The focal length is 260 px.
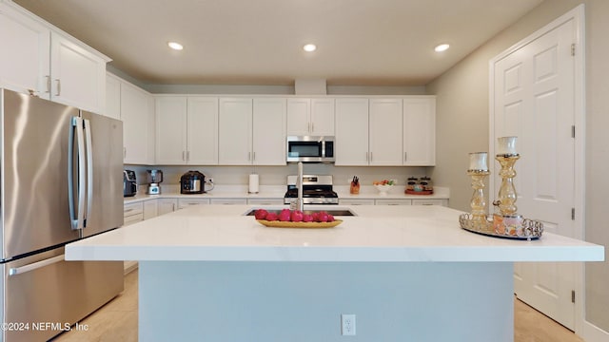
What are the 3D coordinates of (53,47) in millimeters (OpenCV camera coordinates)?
(-1897, -940, 1965)

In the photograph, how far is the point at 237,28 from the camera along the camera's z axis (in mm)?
2506

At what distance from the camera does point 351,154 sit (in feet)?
12.6

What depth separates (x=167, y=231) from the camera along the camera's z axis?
1.28 meters

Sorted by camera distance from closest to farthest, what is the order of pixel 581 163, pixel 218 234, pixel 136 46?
pixel 218 234 < pixel 581 163 < pixel 136 46

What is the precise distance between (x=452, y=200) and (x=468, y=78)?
1533 millimetres

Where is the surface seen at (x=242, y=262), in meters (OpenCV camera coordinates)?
(-0.34, 0.51, 1.43)

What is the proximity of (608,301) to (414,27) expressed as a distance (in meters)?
2.55

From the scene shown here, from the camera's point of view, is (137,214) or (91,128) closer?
(91,128)

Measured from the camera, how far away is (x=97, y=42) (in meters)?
2.75

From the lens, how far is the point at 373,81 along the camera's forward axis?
3.91 m

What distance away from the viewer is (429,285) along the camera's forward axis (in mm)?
1427

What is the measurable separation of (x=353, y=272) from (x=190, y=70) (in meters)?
3.39

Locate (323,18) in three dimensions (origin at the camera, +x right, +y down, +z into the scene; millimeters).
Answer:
(167, -1377, 2342)

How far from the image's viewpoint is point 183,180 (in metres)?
3.67

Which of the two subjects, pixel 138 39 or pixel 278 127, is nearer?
pixel 138 39

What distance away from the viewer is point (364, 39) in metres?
2.71

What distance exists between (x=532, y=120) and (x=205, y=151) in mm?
3756

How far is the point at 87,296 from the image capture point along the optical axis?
6.89 ft

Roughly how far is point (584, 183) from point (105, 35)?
432 cm

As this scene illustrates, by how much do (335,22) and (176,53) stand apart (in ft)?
6.20

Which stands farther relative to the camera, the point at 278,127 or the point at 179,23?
the point at 278,127

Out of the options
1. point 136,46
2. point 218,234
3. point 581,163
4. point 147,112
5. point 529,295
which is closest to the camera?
point 218,234
